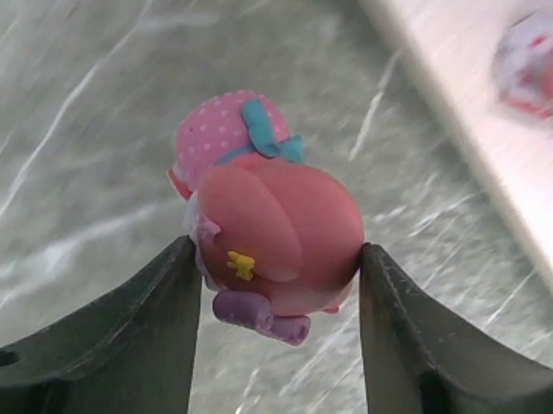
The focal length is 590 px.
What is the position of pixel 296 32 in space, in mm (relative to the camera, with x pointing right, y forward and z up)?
(8, 232, 70)

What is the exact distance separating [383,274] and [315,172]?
0.119 ft

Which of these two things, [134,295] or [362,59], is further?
[362,59]

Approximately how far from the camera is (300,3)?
0.746ft

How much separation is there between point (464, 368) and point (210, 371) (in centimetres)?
23.6

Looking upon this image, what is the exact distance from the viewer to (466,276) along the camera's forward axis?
348 mm

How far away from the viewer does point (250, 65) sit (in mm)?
230

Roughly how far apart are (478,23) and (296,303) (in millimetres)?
112

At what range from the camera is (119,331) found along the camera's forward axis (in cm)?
8.9

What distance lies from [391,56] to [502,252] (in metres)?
0.161

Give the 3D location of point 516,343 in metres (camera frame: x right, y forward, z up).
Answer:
(0.167, 0.406, -0.096)

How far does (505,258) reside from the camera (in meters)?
0.357

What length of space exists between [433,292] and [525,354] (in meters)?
0.130

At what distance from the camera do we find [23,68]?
0.646ft

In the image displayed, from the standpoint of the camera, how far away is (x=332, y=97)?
25.3 cm

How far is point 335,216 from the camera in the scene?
0.455 feet

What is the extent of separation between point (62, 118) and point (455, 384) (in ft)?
0.598

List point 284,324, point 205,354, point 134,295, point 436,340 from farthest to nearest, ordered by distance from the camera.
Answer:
point 205,354 > point 284,324 > point 134,295 > point 436,340

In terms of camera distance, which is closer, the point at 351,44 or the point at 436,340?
the point at 436,340

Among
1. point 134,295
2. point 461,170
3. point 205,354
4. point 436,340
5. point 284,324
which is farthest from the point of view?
point 461,170

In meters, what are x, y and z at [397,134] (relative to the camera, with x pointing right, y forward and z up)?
(0.058, 0.277, 0.034)

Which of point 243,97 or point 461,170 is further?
point 461,170

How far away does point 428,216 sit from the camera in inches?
12.24
